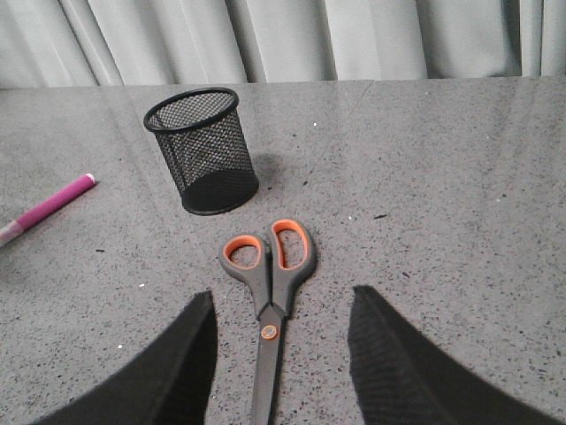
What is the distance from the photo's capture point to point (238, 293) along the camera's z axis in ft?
1.092

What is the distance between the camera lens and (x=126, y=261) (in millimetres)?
388

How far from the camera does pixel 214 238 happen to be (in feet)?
1.286

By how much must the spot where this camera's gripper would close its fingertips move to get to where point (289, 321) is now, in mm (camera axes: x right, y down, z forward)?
(2, 51, 185)

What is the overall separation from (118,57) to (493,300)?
0.734 m

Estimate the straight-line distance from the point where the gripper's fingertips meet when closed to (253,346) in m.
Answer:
0.186

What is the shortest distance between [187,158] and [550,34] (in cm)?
46.0

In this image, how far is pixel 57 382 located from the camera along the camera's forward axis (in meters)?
0.296

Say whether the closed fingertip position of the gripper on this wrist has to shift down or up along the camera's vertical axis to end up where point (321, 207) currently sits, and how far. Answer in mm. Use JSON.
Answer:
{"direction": "up", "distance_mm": 27}

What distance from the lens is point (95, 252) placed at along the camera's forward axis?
40.7 centimetres

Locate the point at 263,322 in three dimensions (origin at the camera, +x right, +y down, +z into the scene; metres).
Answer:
(-0.016, 0.082, 0.298)

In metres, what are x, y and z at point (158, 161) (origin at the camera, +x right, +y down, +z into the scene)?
(-0.158, -0.051, 0.536)

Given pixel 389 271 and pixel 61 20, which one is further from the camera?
pixel 61 20

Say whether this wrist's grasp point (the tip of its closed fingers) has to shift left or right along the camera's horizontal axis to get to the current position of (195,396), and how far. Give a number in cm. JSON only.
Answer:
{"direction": "left", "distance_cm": 1.9}

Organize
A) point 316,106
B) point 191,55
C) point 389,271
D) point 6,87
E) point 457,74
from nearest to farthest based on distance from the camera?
point 389,271 < point 316,106 < point 457,74 < point 191,55 < point 6,87

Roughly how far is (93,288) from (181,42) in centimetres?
49.7

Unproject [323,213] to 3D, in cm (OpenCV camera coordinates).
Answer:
(3.3, 1.0, 39.3)

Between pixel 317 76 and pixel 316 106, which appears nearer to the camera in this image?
pixel 316 106

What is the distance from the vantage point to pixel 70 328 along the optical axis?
334 mm

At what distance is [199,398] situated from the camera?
0.091m

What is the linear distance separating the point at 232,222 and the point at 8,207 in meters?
0.295

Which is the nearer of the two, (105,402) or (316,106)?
(105,402)

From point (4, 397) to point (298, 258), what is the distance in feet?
0.739

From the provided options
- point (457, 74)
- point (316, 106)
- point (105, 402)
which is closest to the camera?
point (105, 402)

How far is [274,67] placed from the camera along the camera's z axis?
675mm

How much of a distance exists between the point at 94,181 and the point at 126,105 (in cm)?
24.7

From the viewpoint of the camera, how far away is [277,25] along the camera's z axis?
630 mm
